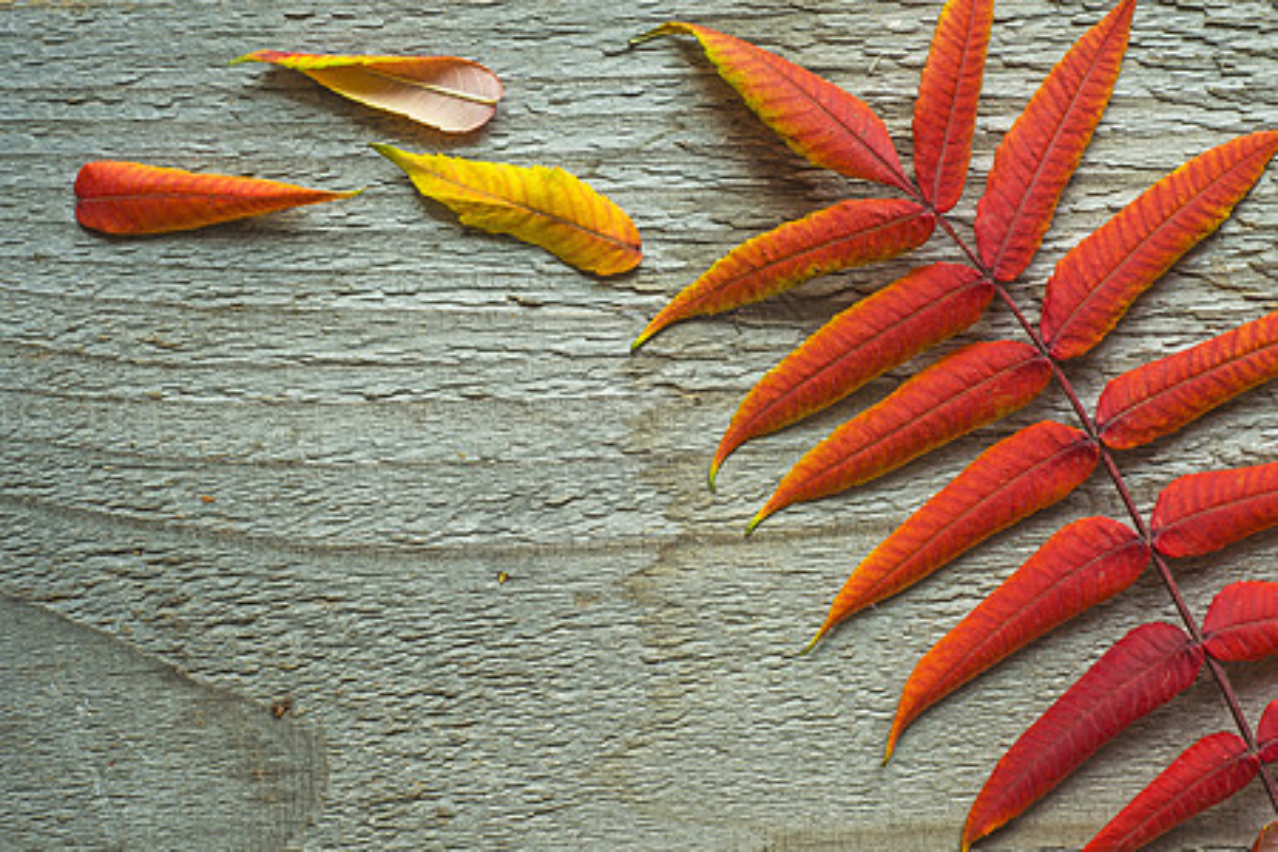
the red leaflet at <918, 418> range from camera: 28.6 cm
the yellow leaf at <529, 208> distance to camera: 29.5 cm
estimated depth of the spot at <316, 498>: 30.2 cm
viewer distance to the spot at <1052, 589>: 28.6 cm
Distance (the yellow leaf at <529, 208>, the red leaflet at <918, 418>): 11.0 cm
depth at the spot at <387, 668>: 30.0 cm
sensor-to-spot at <134, 89> distance: 30.6 cm
